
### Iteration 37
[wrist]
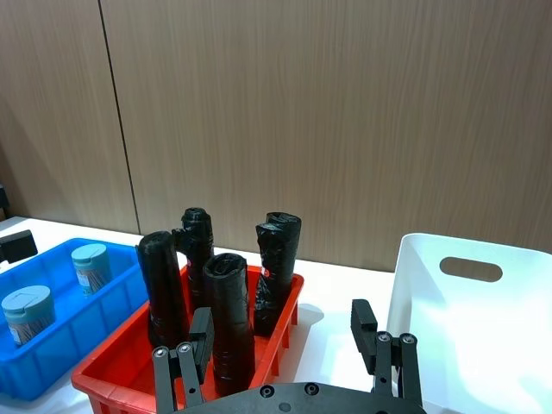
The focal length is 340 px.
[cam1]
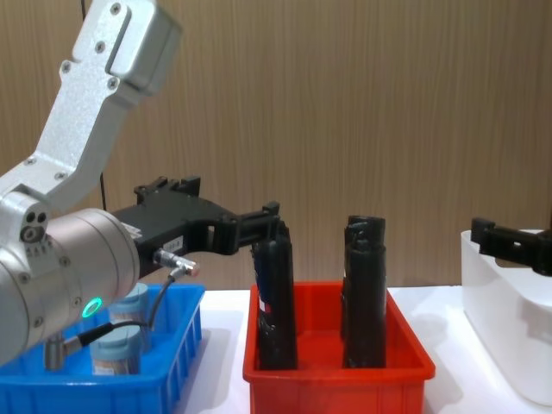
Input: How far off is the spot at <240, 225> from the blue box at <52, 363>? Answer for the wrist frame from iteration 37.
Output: ~37.7 cm
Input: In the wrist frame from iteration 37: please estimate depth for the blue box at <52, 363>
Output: ~39.1 cm

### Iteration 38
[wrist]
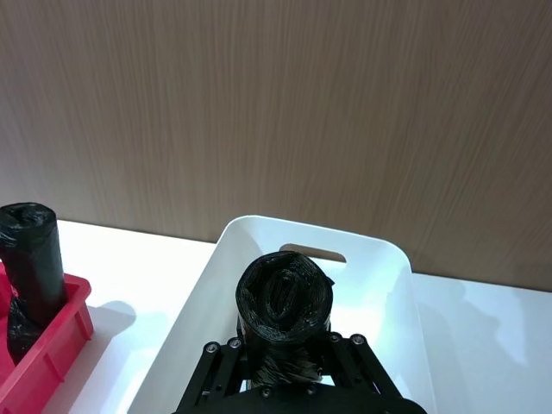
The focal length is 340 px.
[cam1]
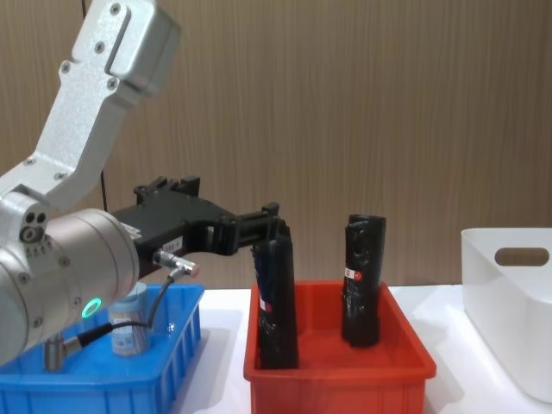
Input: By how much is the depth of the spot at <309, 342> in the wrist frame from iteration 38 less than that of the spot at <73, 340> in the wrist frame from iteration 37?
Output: 29.4 cm
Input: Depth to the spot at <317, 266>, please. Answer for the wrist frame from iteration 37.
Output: ~64.1 cm
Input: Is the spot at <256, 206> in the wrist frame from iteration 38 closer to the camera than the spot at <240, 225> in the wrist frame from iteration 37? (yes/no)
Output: Yes
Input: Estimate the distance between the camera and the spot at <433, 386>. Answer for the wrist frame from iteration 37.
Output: ~39.3 cm
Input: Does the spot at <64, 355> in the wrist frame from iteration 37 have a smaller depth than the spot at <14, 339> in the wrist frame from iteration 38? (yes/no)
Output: No
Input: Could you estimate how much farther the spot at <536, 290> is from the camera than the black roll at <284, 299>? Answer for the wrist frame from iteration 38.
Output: ~35.9 cm
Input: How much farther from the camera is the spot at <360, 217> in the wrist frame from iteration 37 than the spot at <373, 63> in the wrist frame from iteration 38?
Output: 25.1 cm
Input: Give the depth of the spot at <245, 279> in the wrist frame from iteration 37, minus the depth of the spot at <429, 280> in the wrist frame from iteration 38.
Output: -15.8 cm
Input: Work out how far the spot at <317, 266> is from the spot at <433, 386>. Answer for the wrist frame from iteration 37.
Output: ~28.7 cm
